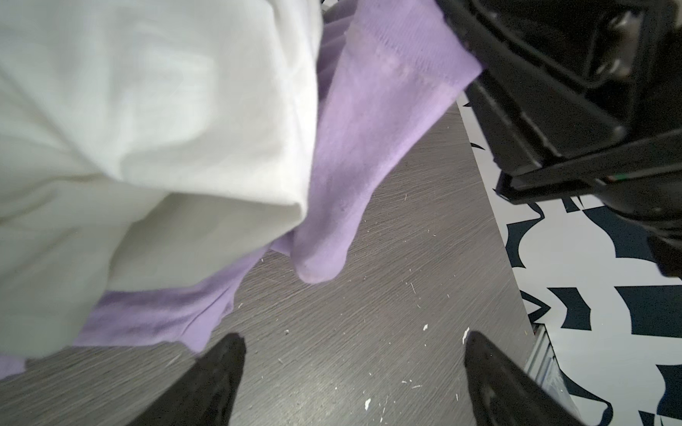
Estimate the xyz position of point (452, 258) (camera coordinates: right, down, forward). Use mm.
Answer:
(210, 79, 478)

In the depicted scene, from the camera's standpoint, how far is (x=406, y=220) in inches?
16.58

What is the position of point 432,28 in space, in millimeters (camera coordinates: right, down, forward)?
(35, -66, 94)

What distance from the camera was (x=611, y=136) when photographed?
0.274 feet

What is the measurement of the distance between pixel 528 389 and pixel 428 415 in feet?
1.202

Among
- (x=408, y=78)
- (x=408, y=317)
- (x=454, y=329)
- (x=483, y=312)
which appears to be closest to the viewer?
(x=408, y=78)

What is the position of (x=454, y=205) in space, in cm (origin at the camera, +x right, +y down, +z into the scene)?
(23.9, -1.6, 53.0)

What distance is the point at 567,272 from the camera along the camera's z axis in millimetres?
601

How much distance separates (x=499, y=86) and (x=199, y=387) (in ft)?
0.464

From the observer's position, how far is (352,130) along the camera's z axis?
11.2 centimetres

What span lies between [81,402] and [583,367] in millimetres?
925

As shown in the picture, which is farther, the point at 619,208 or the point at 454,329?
the point at 454,329

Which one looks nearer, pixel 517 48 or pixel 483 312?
pixel 517 48

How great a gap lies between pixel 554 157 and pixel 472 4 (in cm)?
6.7

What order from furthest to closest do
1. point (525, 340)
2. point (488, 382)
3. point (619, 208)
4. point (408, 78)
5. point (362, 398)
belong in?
point (525, 340), point (362, 398), point (619, 208), point (408, 78), point (488, 382)

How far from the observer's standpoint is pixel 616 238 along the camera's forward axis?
52.4cm

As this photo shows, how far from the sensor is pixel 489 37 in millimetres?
90

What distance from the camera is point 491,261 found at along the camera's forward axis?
0.573m

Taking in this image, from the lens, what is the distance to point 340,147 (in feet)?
0.376

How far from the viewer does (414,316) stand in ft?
1.254

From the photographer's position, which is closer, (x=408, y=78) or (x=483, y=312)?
(x=408, y=78)

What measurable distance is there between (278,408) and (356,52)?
0.277 m

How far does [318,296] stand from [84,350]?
0.186 meters
